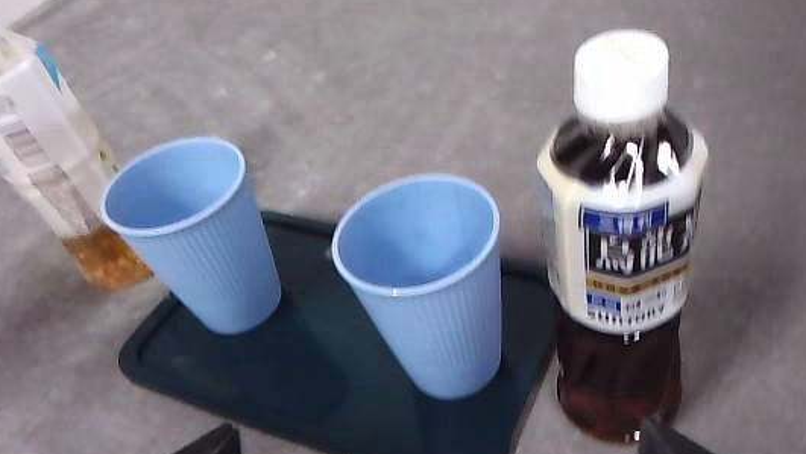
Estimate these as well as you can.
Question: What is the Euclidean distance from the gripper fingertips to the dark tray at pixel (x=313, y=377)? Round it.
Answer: 0.30m

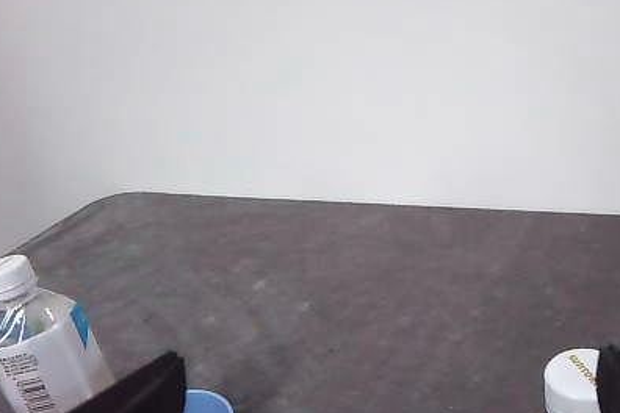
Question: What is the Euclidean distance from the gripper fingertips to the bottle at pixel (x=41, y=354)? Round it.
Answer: 0.39m

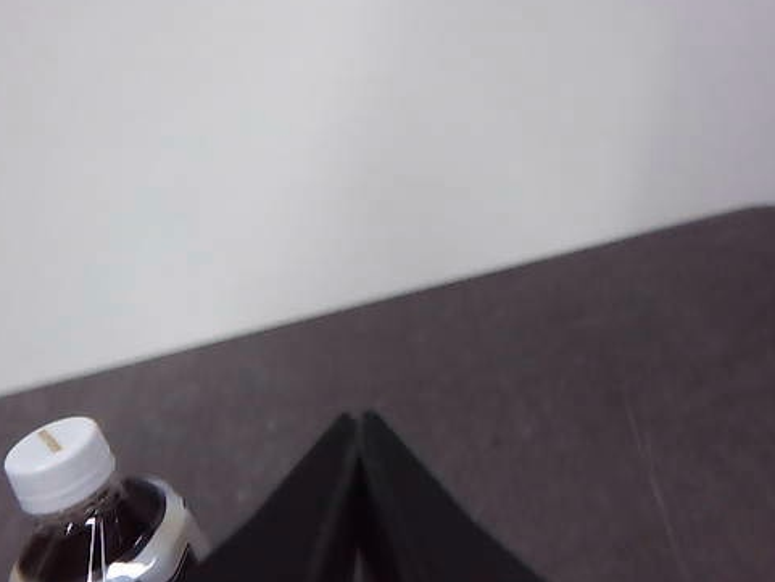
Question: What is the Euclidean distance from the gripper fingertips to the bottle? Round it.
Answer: 0.16m

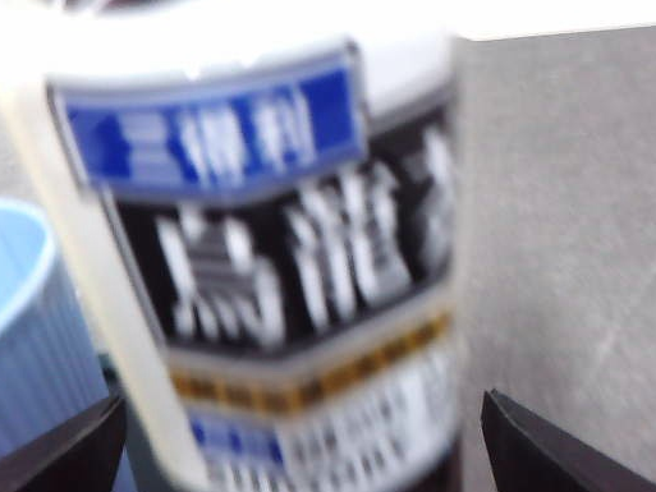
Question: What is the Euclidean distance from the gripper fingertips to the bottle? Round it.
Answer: 0.07m

